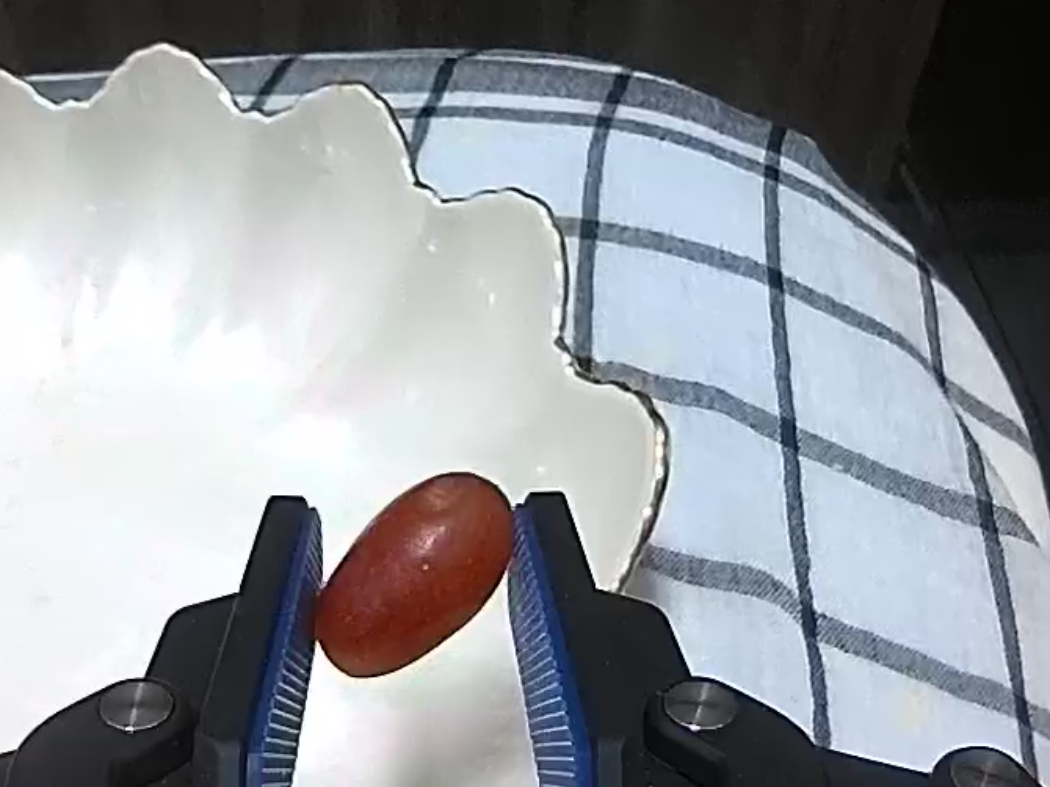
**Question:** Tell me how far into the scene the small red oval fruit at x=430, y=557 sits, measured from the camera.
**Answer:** approximately 10.8 cm

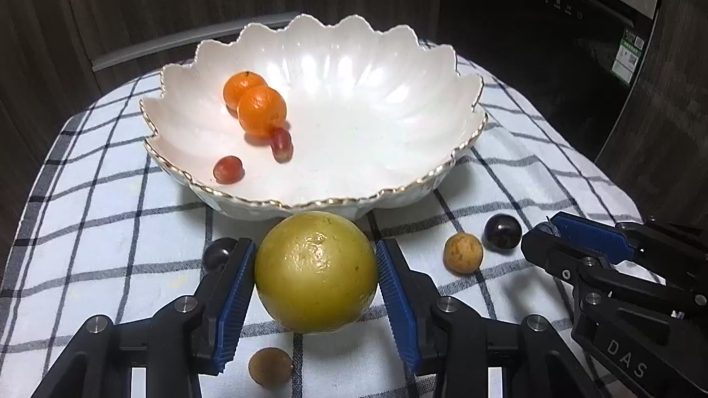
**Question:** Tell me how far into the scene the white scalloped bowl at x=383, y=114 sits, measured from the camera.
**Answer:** approximately 30.1 cm

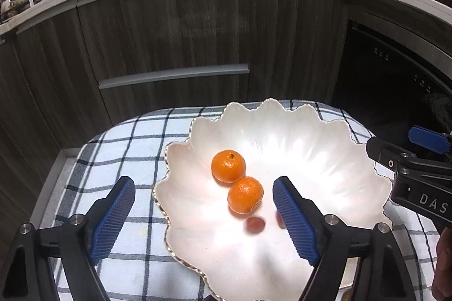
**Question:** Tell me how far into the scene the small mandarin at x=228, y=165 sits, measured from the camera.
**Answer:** approximately 24.8 cm

